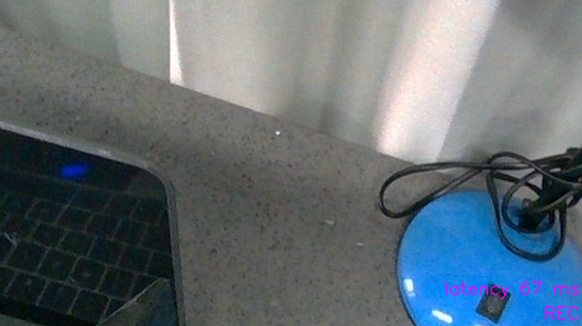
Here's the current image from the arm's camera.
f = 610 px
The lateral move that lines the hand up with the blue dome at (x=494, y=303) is 7.4 cm right.
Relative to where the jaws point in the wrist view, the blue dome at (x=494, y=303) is 19.3 cm down.
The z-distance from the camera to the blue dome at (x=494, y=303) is 37.3 cm.
